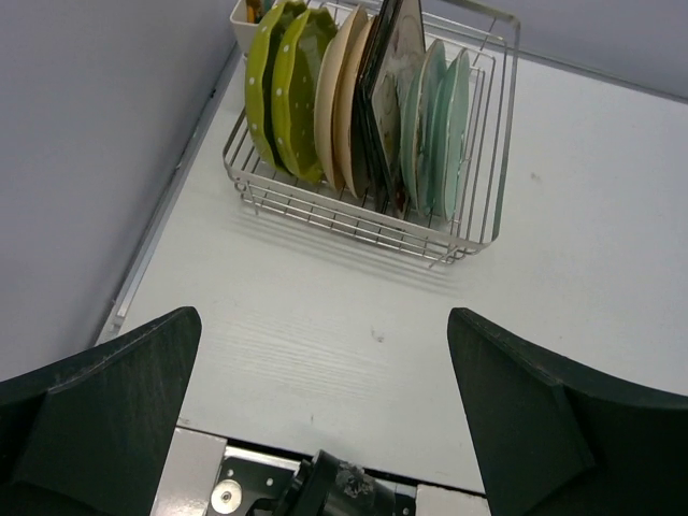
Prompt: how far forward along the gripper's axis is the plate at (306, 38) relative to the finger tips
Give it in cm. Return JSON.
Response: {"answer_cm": 34.8}

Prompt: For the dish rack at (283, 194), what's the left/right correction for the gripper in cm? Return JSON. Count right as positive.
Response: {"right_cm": -6.3}

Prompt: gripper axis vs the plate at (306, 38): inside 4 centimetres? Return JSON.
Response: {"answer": false}

